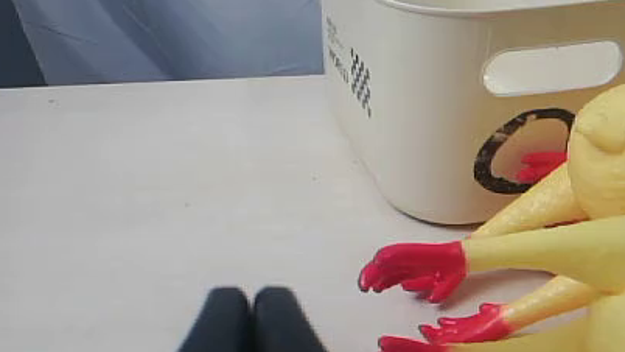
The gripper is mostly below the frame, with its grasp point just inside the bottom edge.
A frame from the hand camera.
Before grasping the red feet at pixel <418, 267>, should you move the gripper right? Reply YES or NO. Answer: YES
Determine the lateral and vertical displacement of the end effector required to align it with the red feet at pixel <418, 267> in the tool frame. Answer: 7.1 centimetres right, 9.2 centimetres down
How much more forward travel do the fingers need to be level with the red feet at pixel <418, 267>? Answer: 18.0 centimetres
